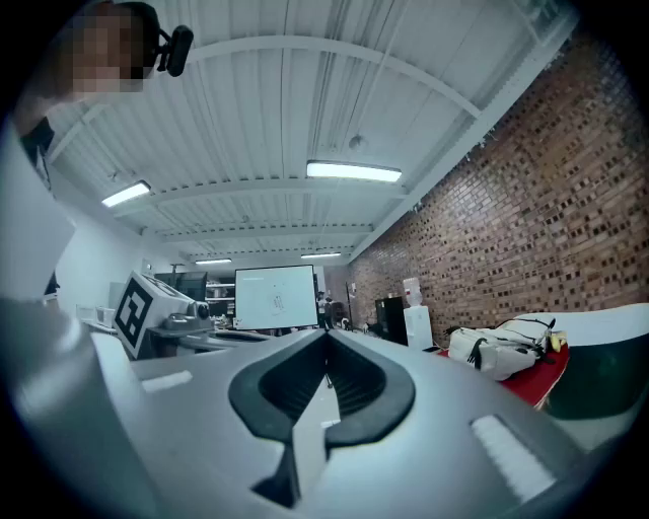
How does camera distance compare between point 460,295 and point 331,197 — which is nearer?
point 460,295

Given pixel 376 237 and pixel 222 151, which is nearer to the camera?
pixel 222 151

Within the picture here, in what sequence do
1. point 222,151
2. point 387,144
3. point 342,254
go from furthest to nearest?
point 342,254 > point 387,144 > point 222,151

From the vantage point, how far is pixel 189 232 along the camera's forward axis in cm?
288.1

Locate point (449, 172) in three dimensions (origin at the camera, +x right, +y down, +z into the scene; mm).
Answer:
(1552, -1052, 1514)

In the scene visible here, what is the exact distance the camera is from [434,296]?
1.96 m

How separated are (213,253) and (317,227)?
3167 mm

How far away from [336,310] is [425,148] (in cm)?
524.2

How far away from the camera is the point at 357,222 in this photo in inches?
140.43

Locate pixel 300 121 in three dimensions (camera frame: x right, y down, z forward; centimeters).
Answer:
(-29.4, -140.9, 129.3)

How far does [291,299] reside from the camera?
6.734 ft

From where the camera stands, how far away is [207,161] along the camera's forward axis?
147.1cm

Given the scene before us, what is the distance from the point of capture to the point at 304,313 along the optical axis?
201.7cm

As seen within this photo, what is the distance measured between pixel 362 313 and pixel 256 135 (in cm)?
500.9

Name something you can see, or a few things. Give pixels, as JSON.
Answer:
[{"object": "backpack", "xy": [498, 351]}]

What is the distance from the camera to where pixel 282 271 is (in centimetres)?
216.5

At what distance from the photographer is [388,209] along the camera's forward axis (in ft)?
9.90

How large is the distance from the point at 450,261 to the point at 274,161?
2639mm
